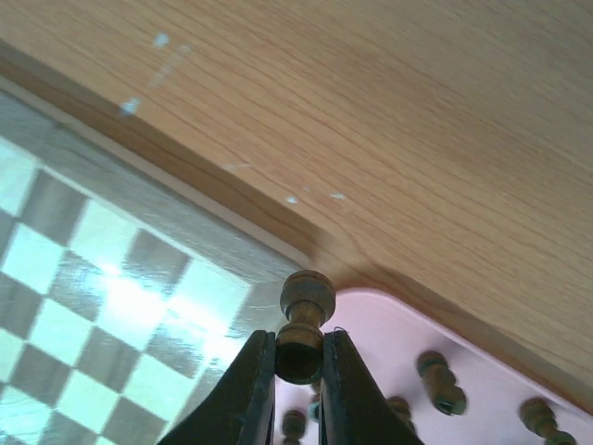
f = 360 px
1. Is the spot at x=149, y=414 less than 300mm from the camera? Reply YES or NO.
YES
2. What depth would a depth sensor at the camera report for the spot at x=277, y=311?
~180mm
3. Measure the spot at x=21, y=157 to the spot at x=277, y=311, straight line.
~148mm
